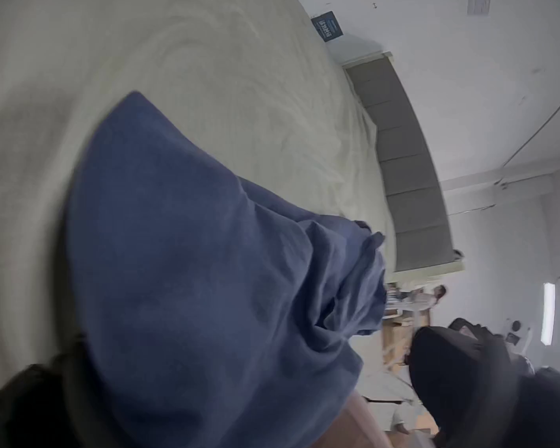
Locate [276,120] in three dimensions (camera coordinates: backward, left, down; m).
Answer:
(-0.207, 0.004, -0.102)

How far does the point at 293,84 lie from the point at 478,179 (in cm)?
497.4

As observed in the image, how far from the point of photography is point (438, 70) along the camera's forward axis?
3.417 feet

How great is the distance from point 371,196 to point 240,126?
1.996ft

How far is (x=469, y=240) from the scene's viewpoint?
3755 mm

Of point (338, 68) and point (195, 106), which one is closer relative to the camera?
point (195, 106)

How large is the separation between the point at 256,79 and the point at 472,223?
18.285ft

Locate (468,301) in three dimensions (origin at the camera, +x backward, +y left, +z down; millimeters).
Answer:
(-3553, -4082, 1718)

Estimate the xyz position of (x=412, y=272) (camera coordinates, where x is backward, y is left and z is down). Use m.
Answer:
(-0.818, -0.549, 0.207)

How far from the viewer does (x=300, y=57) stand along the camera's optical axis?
0.336 meters

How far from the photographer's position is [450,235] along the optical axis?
0.745 m

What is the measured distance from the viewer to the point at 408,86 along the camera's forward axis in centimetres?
125.9

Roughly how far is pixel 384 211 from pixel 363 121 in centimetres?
42.1

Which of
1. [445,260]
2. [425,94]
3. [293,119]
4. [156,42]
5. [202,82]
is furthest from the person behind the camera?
[425,94]

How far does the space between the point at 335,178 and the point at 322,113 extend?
0.127m

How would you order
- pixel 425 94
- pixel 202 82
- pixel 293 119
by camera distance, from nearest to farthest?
pixel 202 82 → pixel 293 119 → pixel 425 94

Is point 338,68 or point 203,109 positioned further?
point 338,68

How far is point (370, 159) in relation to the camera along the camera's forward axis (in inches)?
31.84

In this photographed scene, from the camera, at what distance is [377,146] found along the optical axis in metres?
0.917

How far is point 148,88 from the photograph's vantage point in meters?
0.086

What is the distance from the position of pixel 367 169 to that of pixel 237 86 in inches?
25.89

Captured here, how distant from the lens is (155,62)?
0.087m
